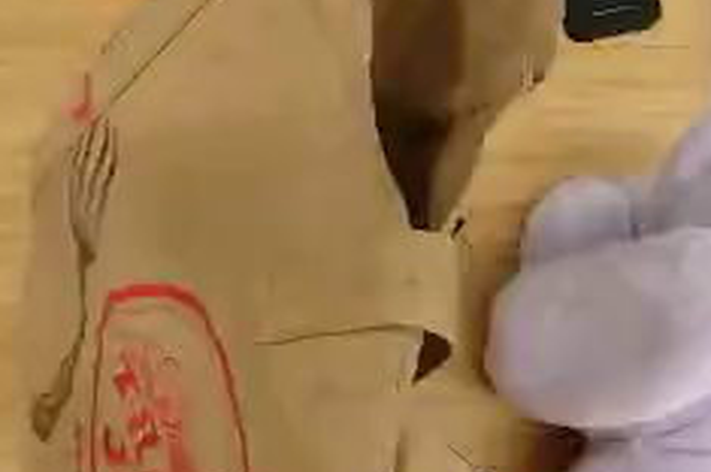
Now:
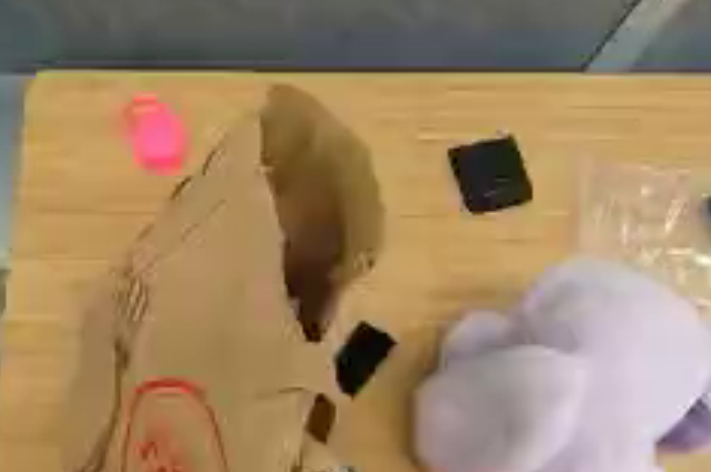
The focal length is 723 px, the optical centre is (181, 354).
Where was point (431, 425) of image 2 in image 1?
[516, 341]
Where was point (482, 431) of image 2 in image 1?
[602, 350]
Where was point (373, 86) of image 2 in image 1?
out of view
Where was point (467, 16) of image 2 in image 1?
out of view
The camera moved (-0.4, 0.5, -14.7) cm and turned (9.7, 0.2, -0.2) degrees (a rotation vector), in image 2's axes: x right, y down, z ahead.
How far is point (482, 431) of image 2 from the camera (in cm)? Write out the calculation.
In image 1: (602, 350)
Lens distortion: small
Without the rotation = (602, 350) rotated by (-9.7, -0.2, 0.2) degrees = (604, 475)
Shift in x = 604 - 482 = 122 px
Pixels from centre = 604 - 181 = 423 px
Depth = (focal length * move right - pixels from centre * move ahead) / shift = (723 * (-0.4) - 423 * (-14.7)) / 122 = (-289.2 - (-6218.1)) / 122 = 5928.9 / 122 = 48.6 cm
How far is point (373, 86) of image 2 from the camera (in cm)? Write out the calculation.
In image 1: out of view, so can't triangulate
Depth ≈ 67.8 cm
